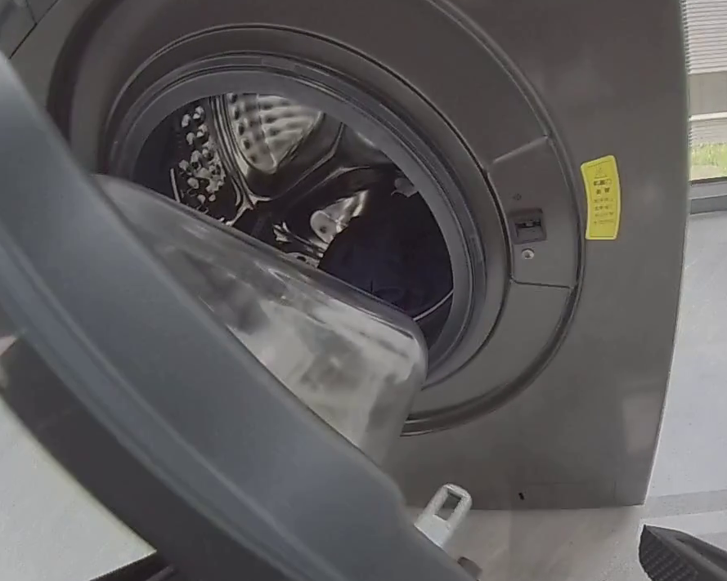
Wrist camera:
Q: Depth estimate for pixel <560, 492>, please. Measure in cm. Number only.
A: 46.1
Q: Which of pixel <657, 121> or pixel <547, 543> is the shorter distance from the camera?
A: pixel <657, 121>
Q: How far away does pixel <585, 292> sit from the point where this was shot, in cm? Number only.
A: 26.5
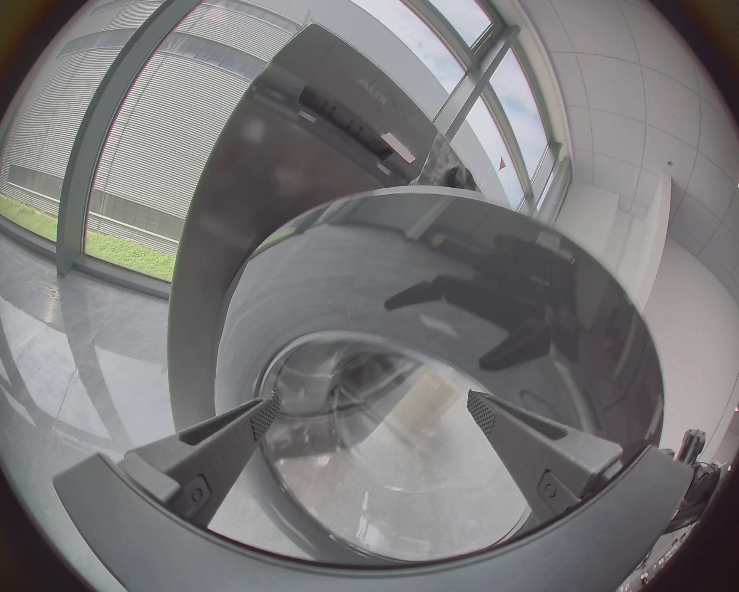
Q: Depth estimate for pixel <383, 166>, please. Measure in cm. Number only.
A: 21.3
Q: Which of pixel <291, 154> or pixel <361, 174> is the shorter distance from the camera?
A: pixel <291, 154>
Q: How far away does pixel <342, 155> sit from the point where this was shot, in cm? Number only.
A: 19.0
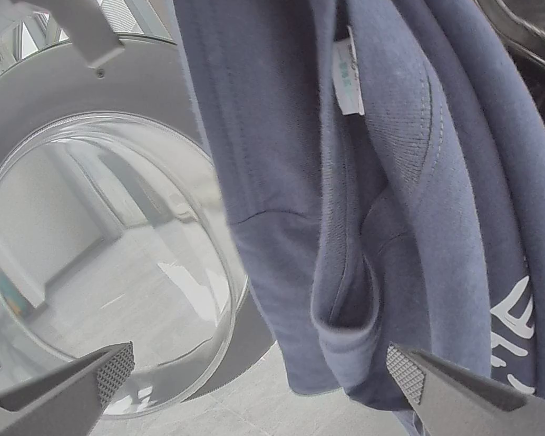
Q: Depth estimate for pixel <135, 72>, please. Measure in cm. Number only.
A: 22.1
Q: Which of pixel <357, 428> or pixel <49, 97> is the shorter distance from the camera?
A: pixel <49, 97>
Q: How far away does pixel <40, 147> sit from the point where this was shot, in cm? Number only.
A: 20.3
